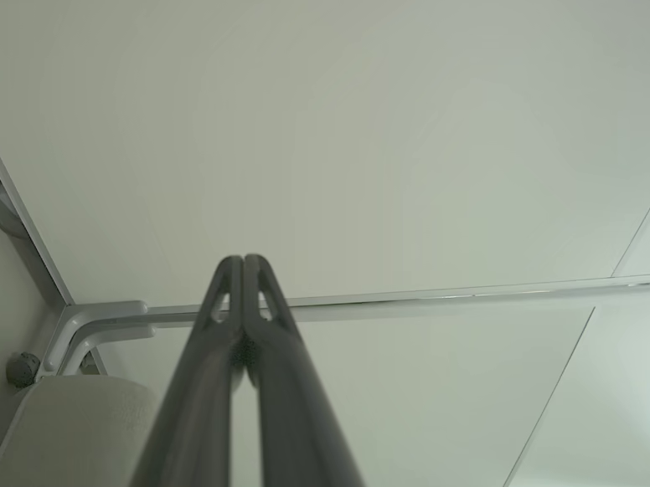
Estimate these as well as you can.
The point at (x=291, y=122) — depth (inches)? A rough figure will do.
About 26 inches
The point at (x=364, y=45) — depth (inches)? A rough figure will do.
About 24 inches
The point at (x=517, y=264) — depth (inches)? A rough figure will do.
About 36 inches
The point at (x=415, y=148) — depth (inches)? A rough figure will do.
About 28 inches
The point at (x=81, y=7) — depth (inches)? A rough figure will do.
About 20 inches
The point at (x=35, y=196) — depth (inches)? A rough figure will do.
About 26 inches
